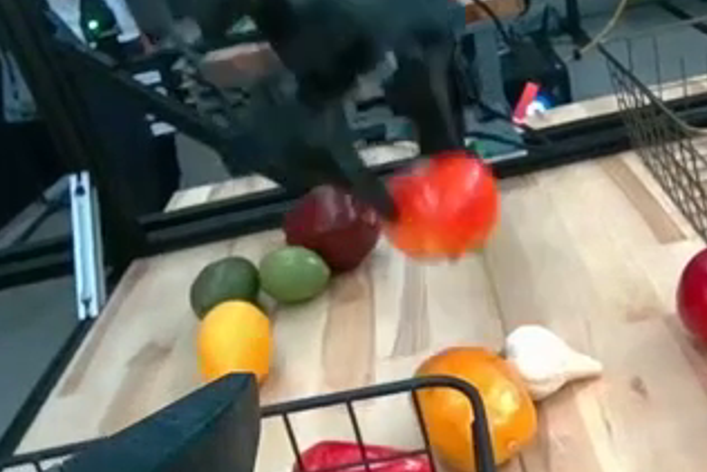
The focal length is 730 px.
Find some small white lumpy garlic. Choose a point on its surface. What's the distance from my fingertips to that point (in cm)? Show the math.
Where the fingertips would meet: at (512, 410), depth ≈ 10.9 cm
Small white lumpy garlic: at (553, 359), depth ≈ 44.8 cm
Ahead = object depth - fingertip depth = 44.8 - 10.9 = 33.9 cm
Right of the fingertips ≈ 5.8 cm
Down from the fingertips ≈ 2.6 cm
Distance = sqrt(ahead^2 + right^2 + down^2) = sqrt(33.9^2 + 5.8^2 + 2.6^2) = 34.5 cm
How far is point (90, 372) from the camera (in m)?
0.605
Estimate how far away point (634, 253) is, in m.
0.589
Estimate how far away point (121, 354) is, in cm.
62.0
